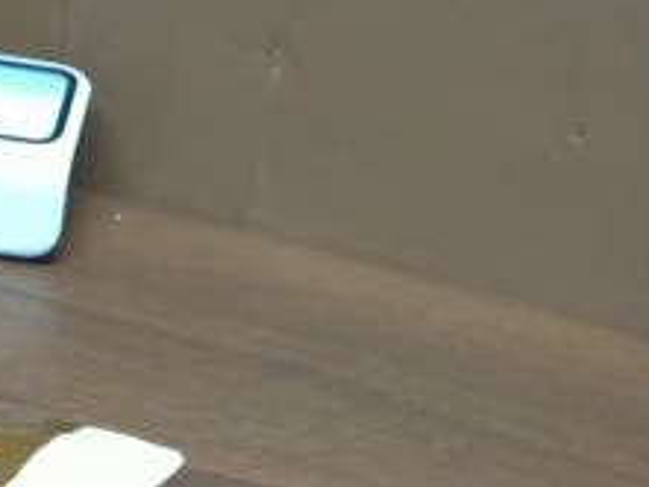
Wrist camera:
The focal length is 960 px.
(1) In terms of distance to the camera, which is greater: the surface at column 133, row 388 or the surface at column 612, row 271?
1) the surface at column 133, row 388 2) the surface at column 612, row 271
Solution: 2
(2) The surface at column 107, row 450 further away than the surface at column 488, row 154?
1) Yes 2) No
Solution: 2
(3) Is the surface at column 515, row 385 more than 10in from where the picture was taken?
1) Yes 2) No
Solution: 1
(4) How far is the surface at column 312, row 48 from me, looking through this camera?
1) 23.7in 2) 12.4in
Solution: 1
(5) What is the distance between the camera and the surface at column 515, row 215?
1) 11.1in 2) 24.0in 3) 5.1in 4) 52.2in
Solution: 2
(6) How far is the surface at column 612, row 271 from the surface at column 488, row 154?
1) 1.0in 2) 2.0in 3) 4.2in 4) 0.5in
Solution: 3
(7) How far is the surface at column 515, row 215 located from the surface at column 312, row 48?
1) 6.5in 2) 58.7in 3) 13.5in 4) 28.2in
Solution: 1
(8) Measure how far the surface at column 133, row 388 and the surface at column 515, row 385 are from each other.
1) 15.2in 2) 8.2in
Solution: 2
